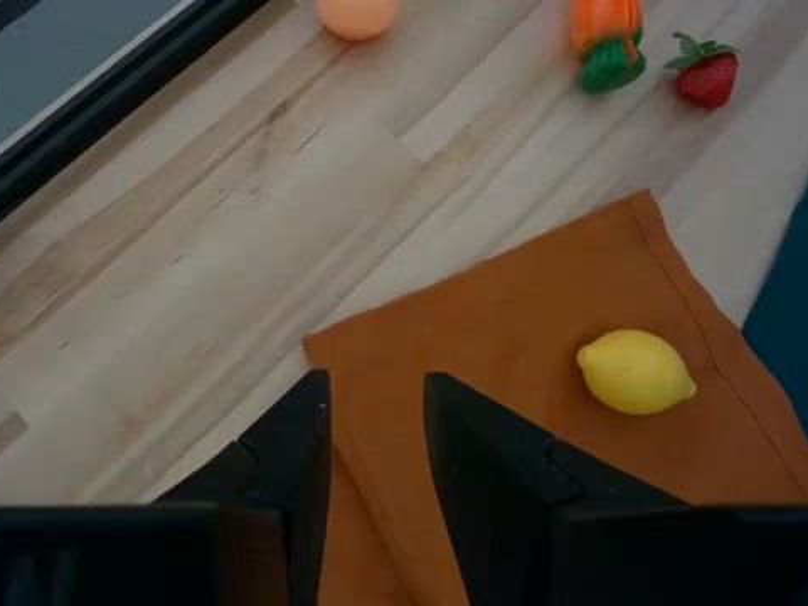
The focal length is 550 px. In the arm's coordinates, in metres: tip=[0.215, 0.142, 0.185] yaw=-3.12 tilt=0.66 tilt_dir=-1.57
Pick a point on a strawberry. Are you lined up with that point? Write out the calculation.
Strawberry: at (706, 66)
Spot straight below the gripper: (345, 453)
Error right in the image ≈ 0.224 m
Error up in the image ≈ 0.227 m
Image right, in the arm's axes = (cos(yaw), sin(yaw)) = (cos(-3.12), sin(-3.12)) = (-1.000, -0.022)
Image up, in the arm's axes = (-sin(yaw), cos(yaw)) = (0.022, -1.000)
Move = error right · image right + error up · image up = 0.224 · (-1.000, -0.022) + 0.227 · (0.022, -1.000) = (-0.219, -0.232) m
Goal = tip + move = (0.215, 0.142) + (-0.219, -0.232) = (-0.004, -0.090) m
Distance to move = √((-0.219)² + (-0.232)²) = 0.319 m
Lined up (within 0.02 m)? 0.319 ≥ 0.02, so no
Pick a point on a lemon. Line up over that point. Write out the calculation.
Lemon: at (632, 364)
Spot straight below the gripper: (345, 453)
Error right in the image ≈ 0.145 m
Error up in the image ≈ 0.042 m
Image right, in the arm's axes = (cos(yaw), sin(yaw)) = (cos(-3.12), sin(-3.12)) = (-1.000, -0.022)
Image up, in the arm's axes = (-sin(yaw), cos(yaw)) = (0.022, -1.000)
Move = error right · image right + error up · image up = 0.145 · (-1.000, -0.022) + 0.042 · (0.022, -1.000) = (-0.144, -0.045) m
Goal = tip + move = (0.215, 0.142) + (-0.144, -0.045) = (0.071, 0.097) m
Distance to move = √((-0.144)² + (-0.045)²) = 0.151 m
Already lined up (within 0.02 m)? 0.151 ≥ 0.02, so no
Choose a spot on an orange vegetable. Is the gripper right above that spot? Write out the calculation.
Orange vegetable: at (593, 32)
Spot straight below the gripper: (345, 453)
Error right in the image ≈ 0.154 m
Error up in the image ≈ 0.249 m
Image right, in the arm's axes = (cos(yaw), sin(yaw)) = (cos(-3.12), sin(-3.12)) = (-1.000, -0.022)
Image up, in the arm's axes = (-sin(yaw), cos(yaw)) = (0.022, -1.000)
Move = error right · image right + error up · image up = 0.154 · (-1.000, -0.022) + 0.249 · (0.022, -1.000) = (-0.149, -0.252) m
Goal = tip + move = (0.215, 0.142) + (-0.149, -0.252) = (0.066, -0.110) m
Distance to move = √((-0.149)² + (-0.252)²) = 0.293 m
Lined up (within 0.02 m)? 0.293 ≥ 0.02, so no
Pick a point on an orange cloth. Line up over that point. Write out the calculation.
Orange cloth: at (497, 327)
Spot straight below the gripper: (345, 453)
Error right in the image ≈ 0.087 m
Error up in the image ≈ 0.069 m
Image right, in the arm's axes = (cos(yaw), sin(yaw)) = (cos(-3.12), sin(-3.12)) = (-1.000, -0.022)
Image up, in the arm's axes = (-sin(yaw), cos(yaw)) = (0.022, -1.000)
Move = error right · image right + error up · image up = 0.087 · (-1.000, -0.022) + 0.069 · (0.022, -1.000) = (-0.085, -0.071) m
Goal = tip + move = (0.215, 0.142) + (-0.085, -0.071) = (0.130, 0.071) m
Distance to move = √((-0.085)² + (-0.071)²) = 0.111 m
Already lined up (within 0.02 m)? 0.111 ≥ 0.02, so no
